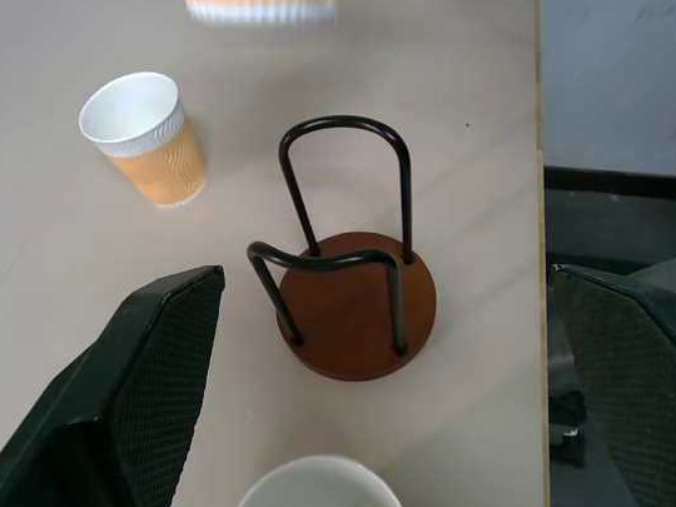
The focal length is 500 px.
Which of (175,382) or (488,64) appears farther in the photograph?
(488,64)

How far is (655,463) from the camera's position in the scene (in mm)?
72

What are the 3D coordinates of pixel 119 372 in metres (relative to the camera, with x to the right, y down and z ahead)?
(-0.028, 0.015, 0.063)

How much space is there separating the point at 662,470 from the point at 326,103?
391 mm

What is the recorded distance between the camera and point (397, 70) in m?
0.432

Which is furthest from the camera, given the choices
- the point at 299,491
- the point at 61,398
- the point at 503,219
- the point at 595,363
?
the point at 503,219

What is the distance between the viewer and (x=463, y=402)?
11.33 inches

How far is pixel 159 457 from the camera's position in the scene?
71 mm

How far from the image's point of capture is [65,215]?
1.325 feet

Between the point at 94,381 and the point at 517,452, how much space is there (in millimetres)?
264

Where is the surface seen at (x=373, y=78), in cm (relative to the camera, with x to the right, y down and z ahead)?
(3.1, -15.4, 43.1)

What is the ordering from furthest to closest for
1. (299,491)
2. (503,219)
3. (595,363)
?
(503,219), (299,491), (595,363)

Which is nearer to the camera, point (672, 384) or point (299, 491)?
point (672, 384)

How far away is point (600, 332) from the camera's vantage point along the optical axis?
0.283 ft

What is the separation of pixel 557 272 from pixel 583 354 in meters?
0.018

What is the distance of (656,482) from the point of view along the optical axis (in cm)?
7.2

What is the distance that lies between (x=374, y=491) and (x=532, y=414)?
0.126 m

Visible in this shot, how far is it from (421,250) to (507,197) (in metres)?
0.076

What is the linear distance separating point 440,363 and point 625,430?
0.739 ft

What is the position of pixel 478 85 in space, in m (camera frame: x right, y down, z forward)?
(0.118, -0.141, 0.411)

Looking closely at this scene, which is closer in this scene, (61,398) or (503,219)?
(61,398)

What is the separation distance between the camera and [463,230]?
34.3 cm

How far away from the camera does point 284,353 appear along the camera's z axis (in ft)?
1.031
